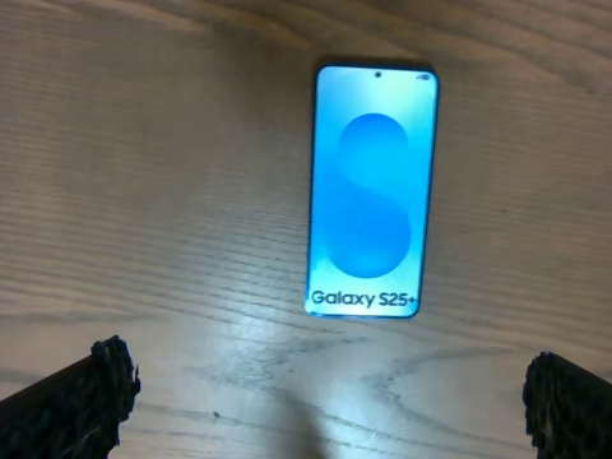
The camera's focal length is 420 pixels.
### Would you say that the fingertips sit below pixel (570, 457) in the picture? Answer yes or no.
No.

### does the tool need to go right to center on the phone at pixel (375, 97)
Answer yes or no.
Yes.

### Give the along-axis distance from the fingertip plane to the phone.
18.5 cm.

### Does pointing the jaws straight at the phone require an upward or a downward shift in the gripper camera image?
Up.

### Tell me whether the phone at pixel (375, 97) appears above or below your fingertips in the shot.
Above.

